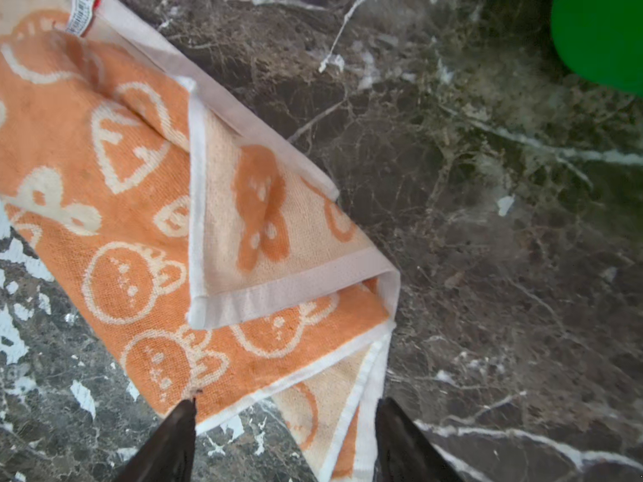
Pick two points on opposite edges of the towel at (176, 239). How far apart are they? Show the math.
True size ≈ 16.0 cm
Opposite edges: (89, 324), (281, 138)
Size in pixels = √((281 - 89)² + (324 - 138)²) = 267 px
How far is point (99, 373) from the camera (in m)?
0.20
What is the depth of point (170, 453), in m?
0.07
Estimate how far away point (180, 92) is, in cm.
14.0
